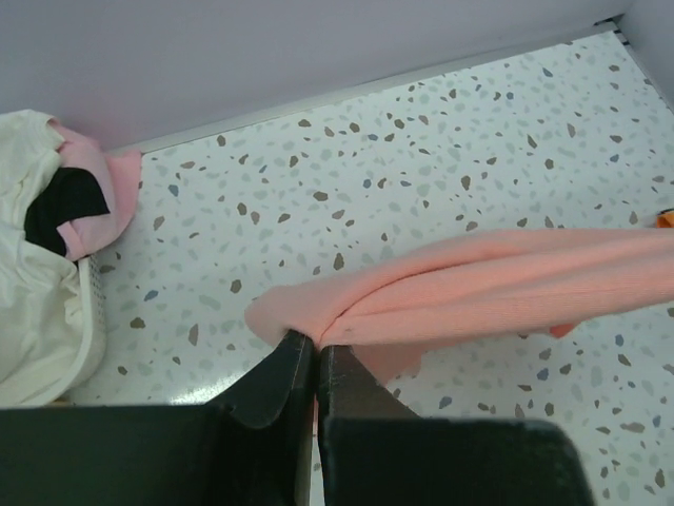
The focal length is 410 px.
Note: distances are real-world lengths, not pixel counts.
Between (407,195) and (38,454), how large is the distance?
1.941ft

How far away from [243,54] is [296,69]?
85 millimetres

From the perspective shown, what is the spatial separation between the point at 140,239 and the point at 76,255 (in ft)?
0.394

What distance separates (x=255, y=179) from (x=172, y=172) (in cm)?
12.2

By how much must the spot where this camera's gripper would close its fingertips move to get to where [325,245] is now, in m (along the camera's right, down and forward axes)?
(-0.017, -0.040, 0.422)

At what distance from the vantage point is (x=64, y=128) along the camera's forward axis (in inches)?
20.48

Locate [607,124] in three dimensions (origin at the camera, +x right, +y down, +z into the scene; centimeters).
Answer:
(43.2, -21.5, 66.5)

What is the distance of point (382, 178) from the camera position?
1.999 ft

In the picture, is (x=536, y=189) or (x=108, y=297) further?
(x=536, y=189)

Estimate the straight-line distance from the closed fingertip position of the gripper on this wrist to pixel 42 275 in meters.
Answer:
0.405

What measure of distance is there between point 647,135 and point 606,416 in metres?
0.457

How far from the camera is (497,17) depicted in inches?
25.48

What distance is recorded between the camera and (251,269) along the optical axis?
0.553 m

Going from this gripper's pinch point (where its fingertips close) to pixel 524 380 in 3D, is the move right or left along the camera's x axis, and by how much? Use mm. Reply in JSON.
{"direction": "right", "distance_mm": 240}

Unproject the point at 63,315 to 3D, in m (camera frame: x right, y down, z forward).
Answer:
(-0.301, 0.064, 0.436)

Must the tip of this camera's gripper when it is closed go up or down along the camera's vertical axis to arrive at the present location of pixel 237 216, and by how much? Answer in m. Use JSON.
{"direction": "up", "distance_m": 0.080}

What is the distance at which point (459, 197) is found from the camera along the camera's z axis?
1.988ft

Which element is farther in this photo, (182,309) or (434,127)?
(434,127)

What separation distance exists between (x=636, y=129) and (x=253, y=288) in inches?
26.04

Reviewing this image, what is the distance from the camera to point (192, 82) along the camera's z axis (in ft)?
1.830

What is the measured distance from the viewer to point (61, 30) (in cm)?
43.8

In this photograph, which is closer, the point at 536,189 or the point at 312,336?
the point at 312,336

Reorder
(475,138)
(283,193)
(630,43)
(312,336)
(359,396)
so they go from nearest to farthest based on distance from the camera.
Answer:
(359,396) < (312,336) < (283,193) < (475,138) < (630,43)

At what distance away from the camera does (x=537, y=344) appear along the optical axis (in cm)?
53.8

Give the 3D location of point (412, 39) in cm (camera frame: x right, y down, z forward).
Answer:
(10.5, -33.4, 62.7)

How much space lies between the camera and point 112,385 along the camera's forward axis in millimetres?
495

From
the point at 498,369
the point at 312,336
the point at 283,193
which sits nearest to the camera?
the point at 312,336
